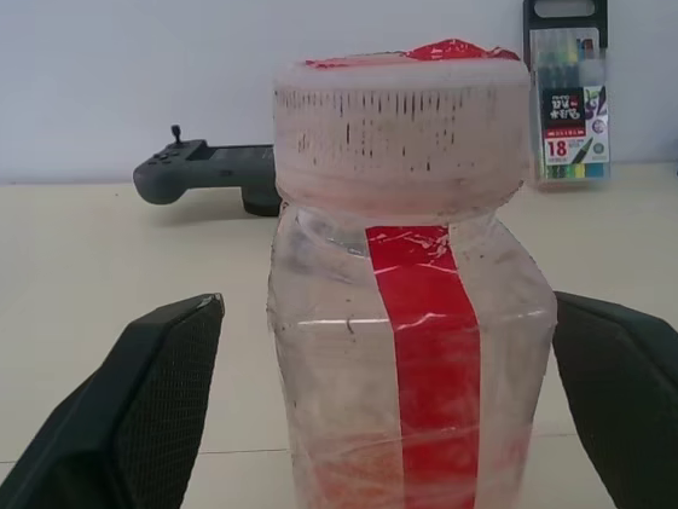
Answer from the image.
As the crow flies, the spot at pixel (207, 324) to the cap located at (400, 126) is 2.1 inches.
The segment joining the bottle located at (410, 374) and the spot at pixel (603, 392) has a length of 1.3 inches.
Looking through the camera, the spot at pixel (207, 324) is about 3.6 inches away.
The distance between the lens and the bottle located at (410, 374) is 2.7 inches.
